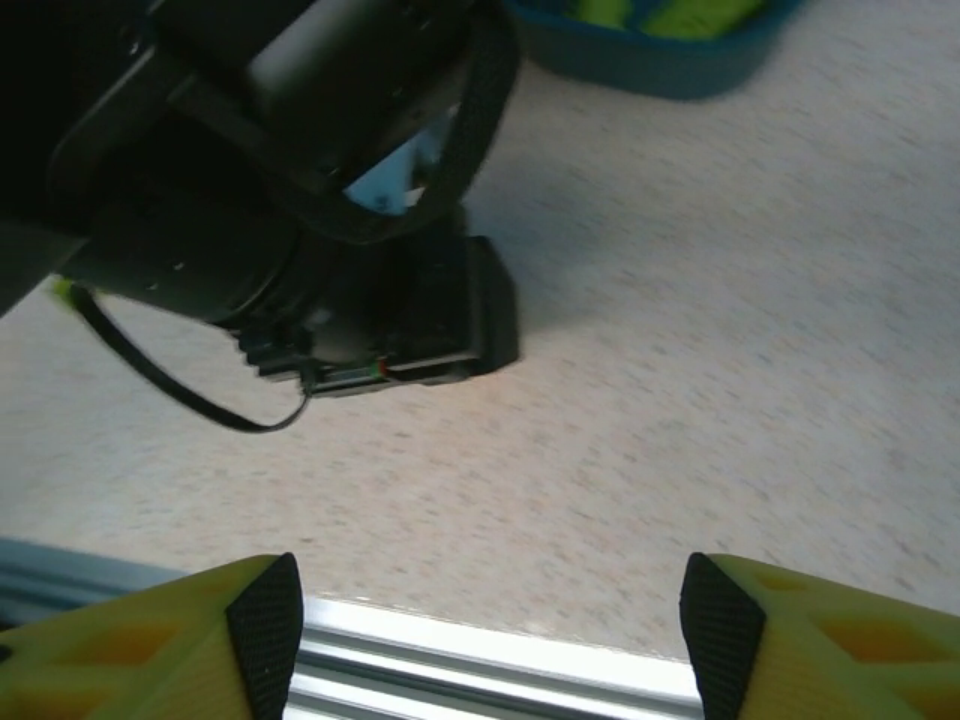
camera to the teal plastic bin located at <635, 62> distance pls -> 0.285 meters.
